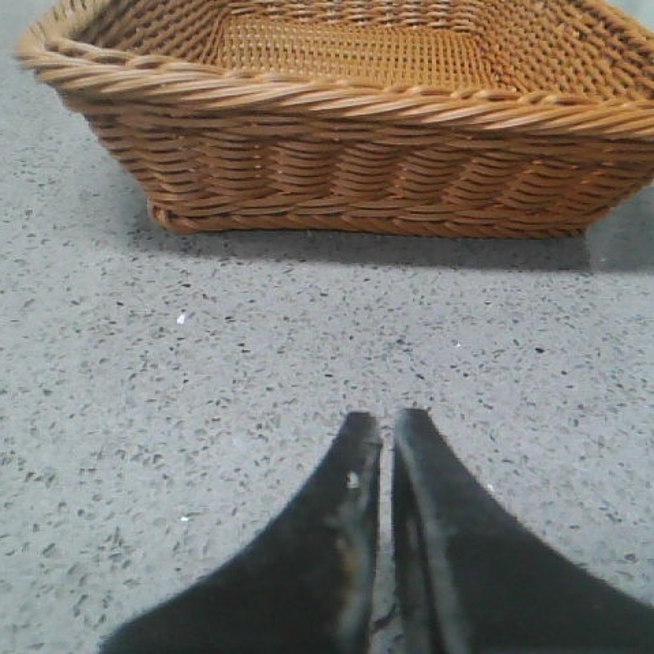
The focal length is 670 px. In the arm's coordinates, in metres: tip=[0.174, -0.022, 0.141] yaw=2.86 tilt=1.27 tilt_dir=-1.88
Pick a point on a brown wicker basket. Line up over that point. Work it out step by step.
Brown wicker basket: pixel (384, 136)
Where the gripper would land: (355, 605)
Error right in the picture ≈ -0.001 m
Error up in the picture ≈ 0.123 m
Picture right, in the arm's axes = (cos(yaw), sin(yaw)) = (cos(2.86), sin(2.86)) = (-0.961, 0.278)
Picture up, in the arm's axes = (-sin(yaw), cos(yaw)) = (-0.278, -0.961)
Move = error right × picture right + error up × picture up = -0.001 × (-0.961, 0.278) + 0.123 × (-0.278, -0.961) = (-0.033, -0.118) m
New position = tip + move = (0.174, -0.022) + (-0.033, -0.118) = (0.141, -0.140) m
Distance to move = √((-0.033)² + (-0.118)²) = 0.123 m
Already lined up (within 0.02 m)? 0.123 ≥ 0.02, so no
